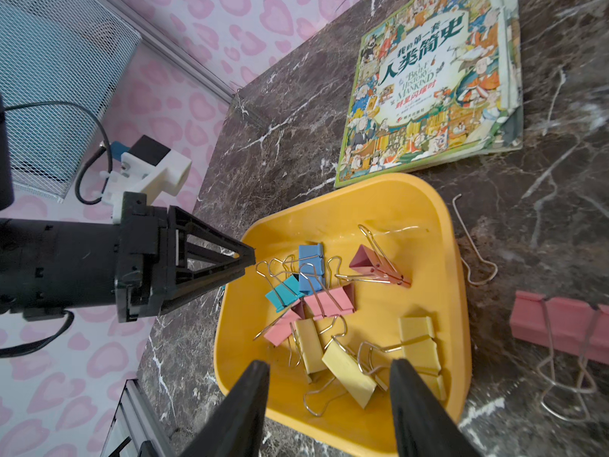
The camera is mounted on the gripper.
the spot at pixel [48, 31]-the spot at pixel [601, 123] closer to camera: spot at pixel [601, 123]
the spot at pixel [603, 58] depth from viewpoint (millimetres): 162
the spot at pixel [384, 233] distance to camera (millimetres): 241
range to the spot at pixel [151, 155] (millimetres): 238
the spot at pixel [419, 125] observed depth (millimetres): 247
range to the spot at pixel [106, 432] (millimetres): 603
